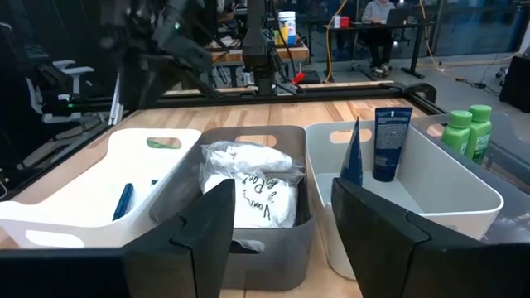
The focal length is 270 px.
Q: Would turning the camera to the left make the white tray at pixel <435, 189> drift toward the edge of the frame?
A: yes
Q: Would turning the camera left swing it away from or toward the blue tube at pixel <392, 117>?
A: away from
